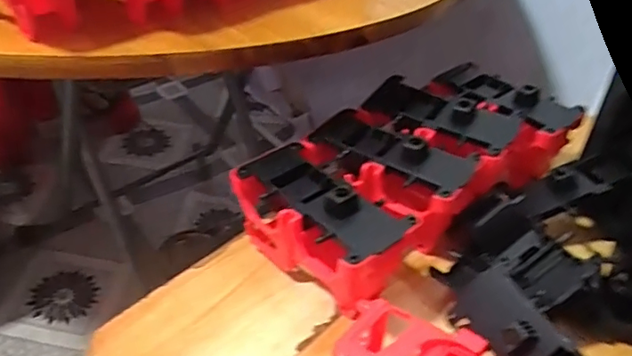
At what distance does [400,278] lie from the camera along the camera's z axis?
1.622 ft

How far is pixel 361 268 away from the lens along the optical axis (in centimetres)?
39.4

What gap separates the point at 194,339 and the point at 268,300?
70mm

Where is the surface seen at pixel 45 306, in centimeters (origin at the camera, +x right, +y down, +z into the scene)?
(-53.2, 25.3, 108.2)

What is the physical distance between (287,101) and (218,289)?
1.146m

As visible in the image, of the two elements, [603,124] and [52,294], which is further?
[52,294]

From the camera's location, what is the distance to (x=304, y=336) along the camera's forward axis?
444mm

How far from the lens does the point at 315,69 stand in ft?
4.712

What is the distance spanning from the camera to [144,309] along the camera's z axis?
1.506 ft

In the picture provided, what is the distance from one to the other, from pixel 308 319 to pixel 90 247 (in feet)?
2.867

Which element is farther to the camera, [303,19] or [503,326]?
[303,19]

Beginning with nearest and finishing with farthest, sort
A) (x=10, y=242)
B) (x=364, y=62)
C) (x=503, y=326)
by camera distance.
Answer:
(x=503, y=326) → (x=10, y=242) → (x=364, y=62)

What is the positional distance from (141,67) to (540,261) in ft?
1.159

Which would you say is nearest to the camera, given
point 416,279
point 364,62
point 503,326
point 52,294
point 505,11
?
point 503,326

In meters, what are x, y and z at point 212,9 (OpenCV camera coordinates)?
(-0.099, -0.161, 0.524)

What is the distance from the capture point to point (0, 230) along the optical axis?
126.8 cm

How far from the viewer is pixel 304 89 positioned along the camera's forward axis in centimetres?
151.9

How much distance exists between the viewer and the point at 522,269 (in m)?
0.444

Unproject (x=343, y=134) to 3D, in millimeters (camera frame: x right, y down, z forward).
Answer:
(26, -42, 534)

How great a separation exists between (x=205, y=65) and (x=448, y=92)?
29.4cm

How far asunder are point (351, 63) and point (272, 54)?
98.6 centimetres

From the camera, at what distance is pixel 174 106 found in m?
1.682

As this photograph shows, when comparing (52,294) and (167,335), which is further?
(52,294)
